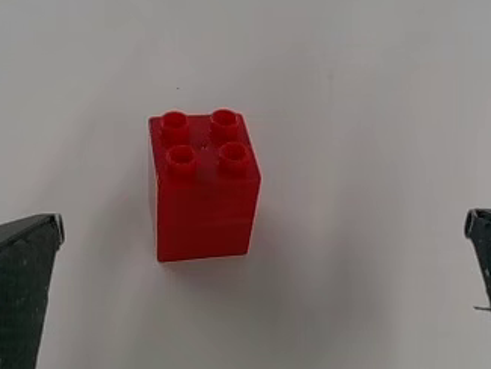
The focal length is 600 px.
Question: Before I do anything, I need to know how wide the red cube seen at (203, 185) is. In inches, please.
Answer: 1.2 in

